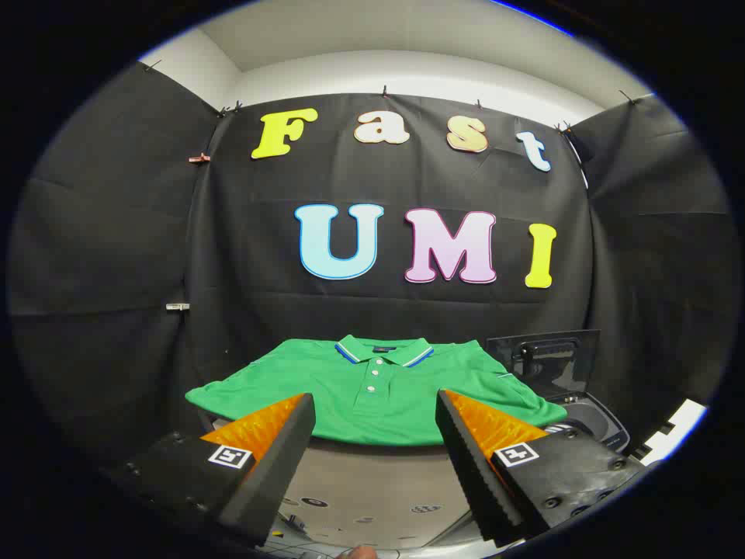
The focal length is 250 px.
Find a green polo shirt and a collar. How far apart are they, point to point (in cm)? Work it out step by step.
Green polo shirt: at (373, 381), depth ≈ 29.8 cm
Collar: at (414, 350), depth ≈ 39.7 cm
Gap in the image plane ≈ 6.8 cm
Depth gap = 39.7 − 29.8 = 9.9 cm
Straight-line distance = √(gap in the image plane² + depth gap²) = √(6.8² + 9.9²) = 12.0 cm
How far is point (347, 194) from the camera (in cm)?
92.0
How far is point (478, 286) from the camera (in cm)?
94.5
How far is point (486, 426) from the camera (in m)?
0.09
